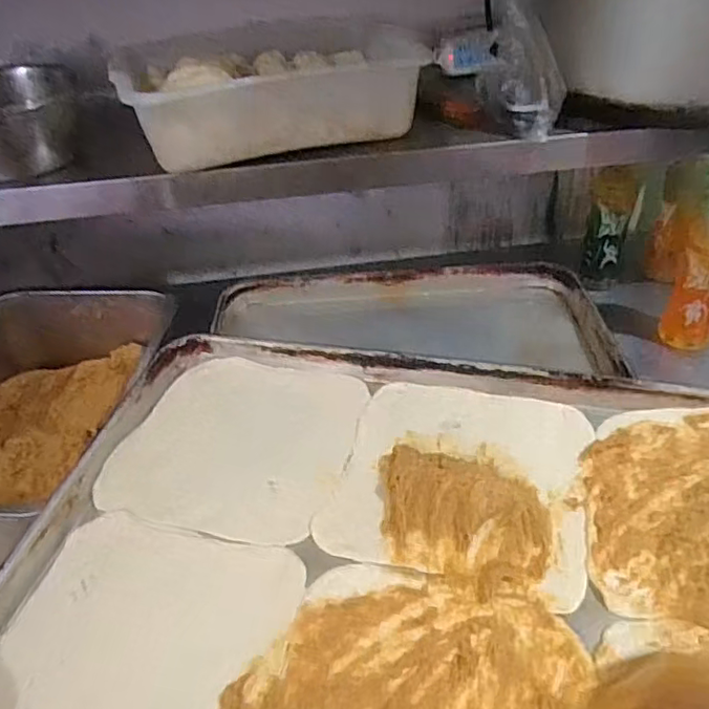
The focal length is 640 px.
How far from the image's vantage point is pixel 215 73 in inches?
26.85

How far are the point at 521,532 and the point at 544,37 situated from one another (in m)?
0.57

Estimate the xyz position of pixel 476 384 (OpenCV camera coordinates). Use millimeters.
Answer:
(109, 27, 565)

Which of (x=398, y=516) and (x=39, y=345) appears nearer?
(x=398, y=516)

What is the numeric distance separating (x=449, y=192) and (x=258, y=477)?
0.76m

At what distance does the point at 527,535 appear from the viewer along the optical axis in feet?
1.48

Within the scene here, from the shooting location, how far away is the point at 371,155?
0.81 metres

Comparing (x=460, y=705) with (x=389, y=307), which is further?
(x=389, y=307)

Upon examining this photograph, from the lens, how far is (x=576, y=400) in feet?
1.78

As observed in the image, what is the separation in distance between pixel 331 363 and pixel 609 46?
51.3 centimetres

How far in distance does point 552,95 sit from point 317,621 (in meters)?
0.61

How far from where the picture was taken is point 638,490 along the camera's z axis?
0.48 metres

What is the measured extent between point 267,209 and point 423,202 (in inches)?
10.84

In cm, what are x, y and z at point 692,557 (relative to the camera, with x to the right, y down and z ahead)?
(23.0, 13.8, 43.2)

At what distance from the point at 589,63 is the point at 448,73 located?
23.2cm

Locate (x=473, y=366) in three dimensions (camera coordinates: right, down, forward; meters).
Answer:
(0.106, 0.011, 0.569)

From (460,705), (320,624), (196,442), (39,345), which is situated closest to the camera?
(460,705)

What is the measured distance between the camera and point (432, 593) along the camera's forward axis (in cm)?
42.0

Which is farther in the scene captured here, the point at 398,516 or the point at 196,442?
the point at 196,442

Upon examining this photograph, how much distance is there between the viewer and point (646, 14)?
0.72m

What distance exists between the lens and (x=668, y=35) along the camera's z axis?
72.4 centimetres

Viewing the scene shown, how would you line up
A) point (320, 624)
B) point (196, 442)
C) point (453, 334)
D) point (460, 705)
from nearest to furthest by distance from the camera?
point (460, 705) < point (320, 624) < point (196, 442) < point (453, 334)

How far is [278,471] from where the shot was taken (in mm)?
513
